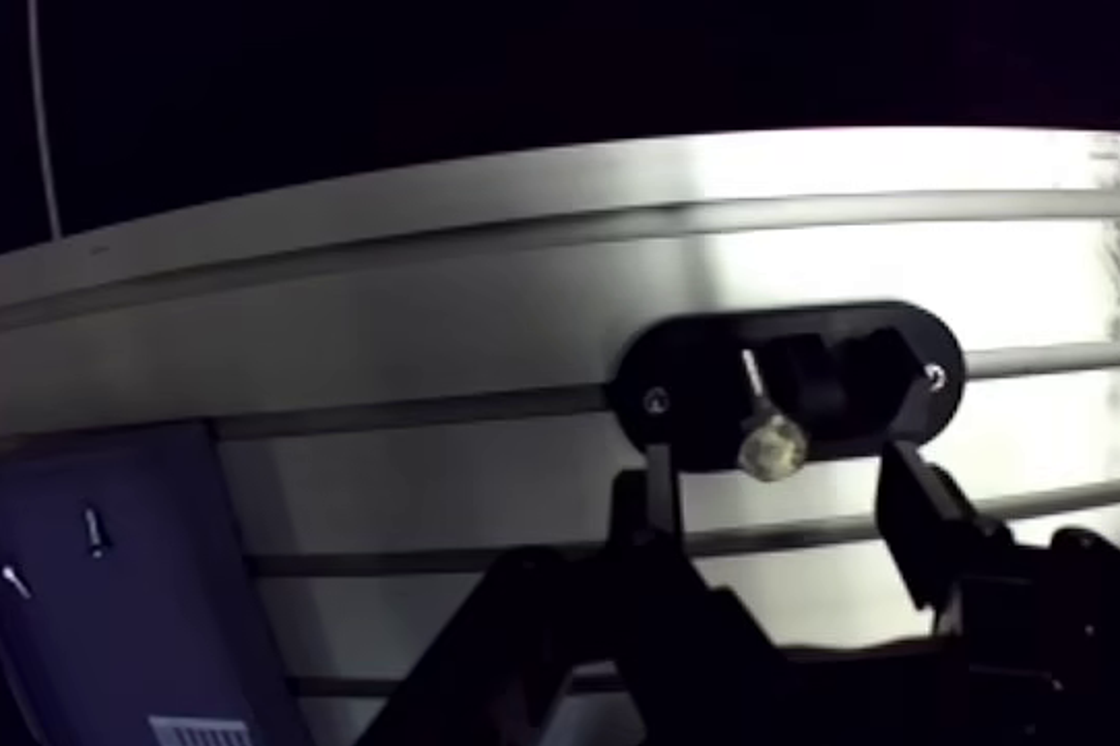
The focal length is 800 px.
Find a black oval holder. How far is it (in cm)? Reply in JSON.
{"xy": [670, 393], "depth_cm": 22.6}
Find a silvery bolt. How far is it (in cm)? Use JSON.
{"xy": [767, 439], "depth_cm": 18.6}
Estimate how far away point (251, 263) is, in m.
0.228
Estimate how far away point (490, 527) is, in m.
0.245
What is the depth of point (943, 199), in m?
0.223
